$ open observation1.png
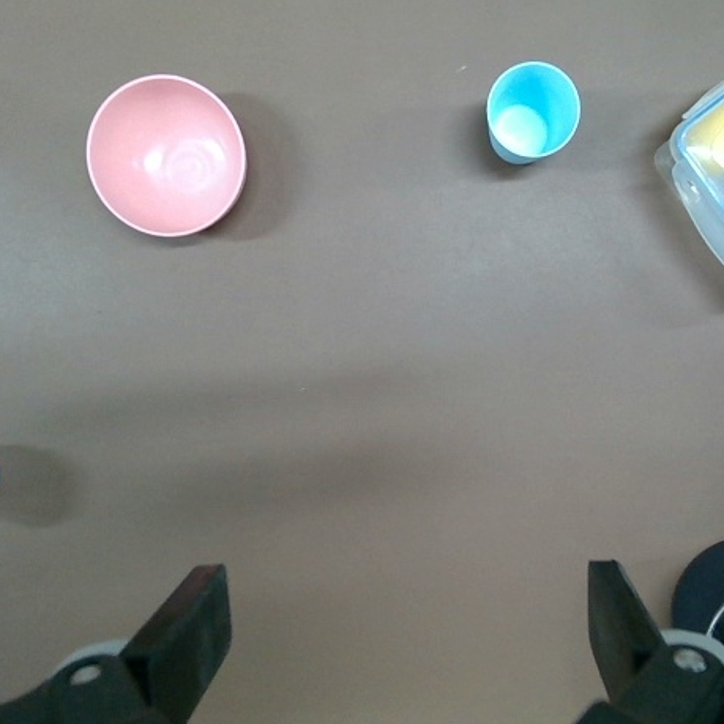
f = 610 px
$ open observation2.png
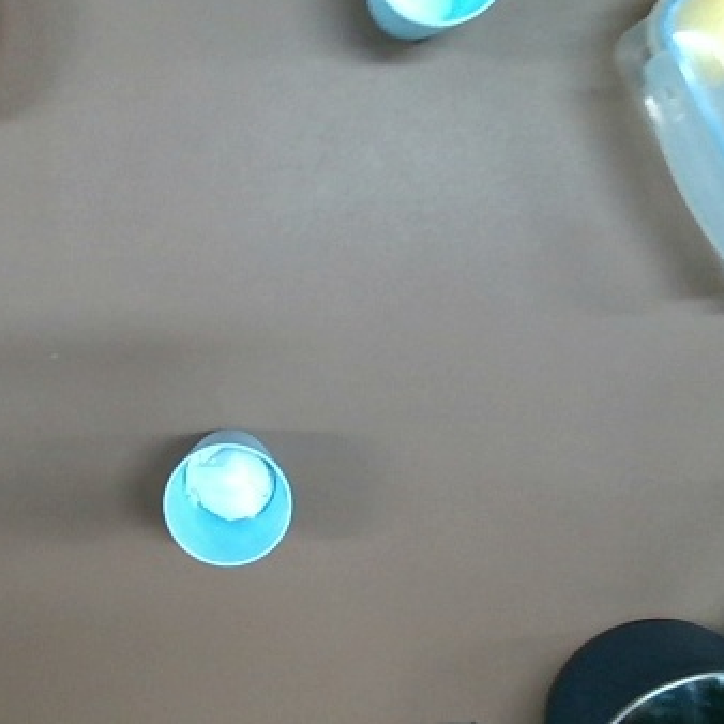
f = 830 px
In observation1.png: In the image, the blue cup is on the right.
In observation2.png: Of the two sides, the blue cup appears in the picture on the left.
